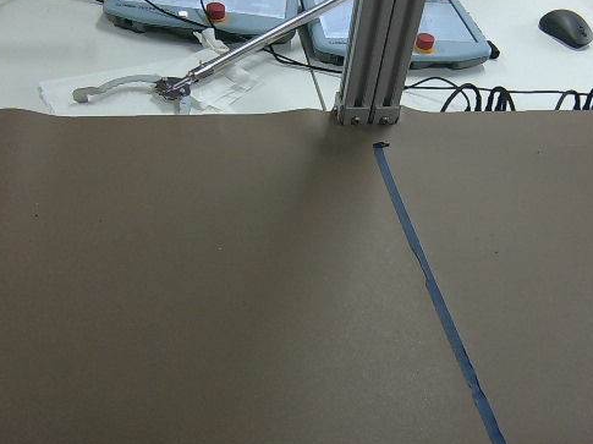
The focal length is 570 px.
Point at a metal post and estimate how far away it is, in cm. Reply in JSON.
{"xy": [379, 28], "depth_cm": 53.4}
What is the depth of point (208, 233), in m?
0.483
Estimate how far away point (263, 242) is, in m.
0.484
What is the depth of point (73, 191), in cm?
49.4
